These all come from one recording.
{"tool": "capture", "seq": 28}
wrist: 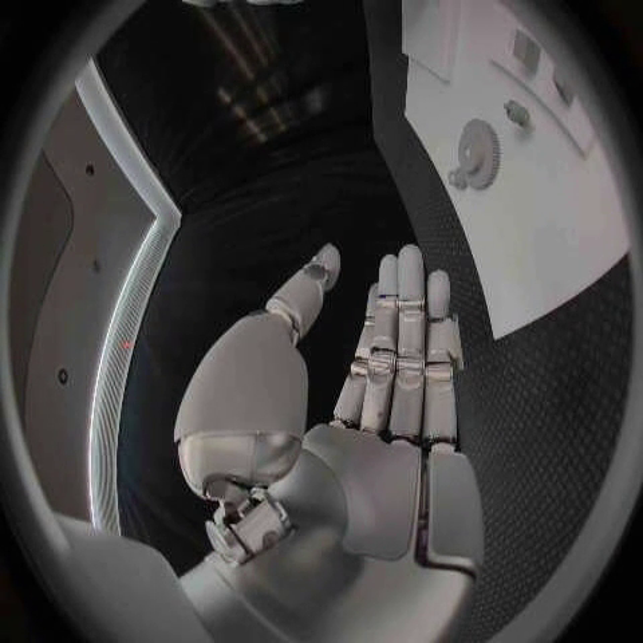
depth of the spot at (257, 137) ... 110 cm
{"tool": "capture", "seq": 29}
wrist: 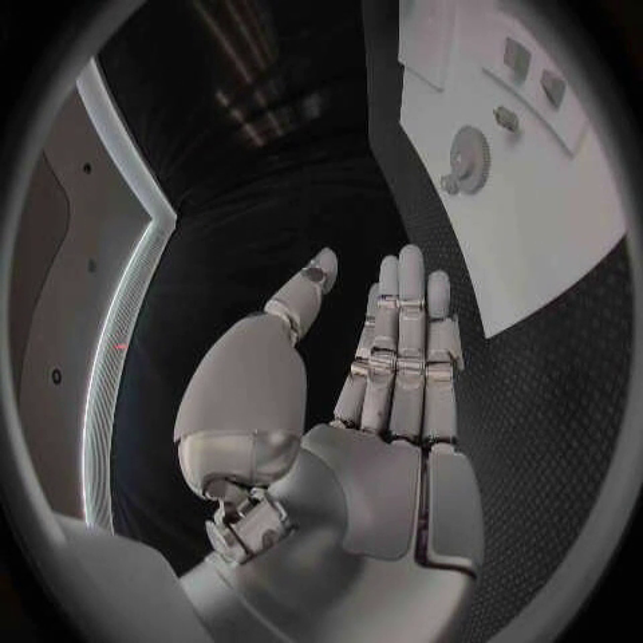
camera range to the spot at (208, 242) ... 111 cm
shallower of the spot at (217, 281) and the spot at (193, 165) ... the spot at (217, 281)
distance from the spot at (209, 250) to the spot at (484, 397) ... 141 cm
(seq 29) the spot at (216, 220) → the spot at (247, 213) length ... 29 cm
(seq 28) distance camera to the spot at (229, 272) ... 99 cm
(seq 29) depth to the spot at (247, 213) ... 112 cm
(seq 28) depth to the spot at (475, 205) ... 13 cm
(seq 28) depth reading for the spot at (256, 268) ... 96 cm
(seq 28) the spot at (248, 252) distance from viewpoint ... 101 cm
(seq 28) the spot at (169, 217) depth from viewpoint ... 125 cm
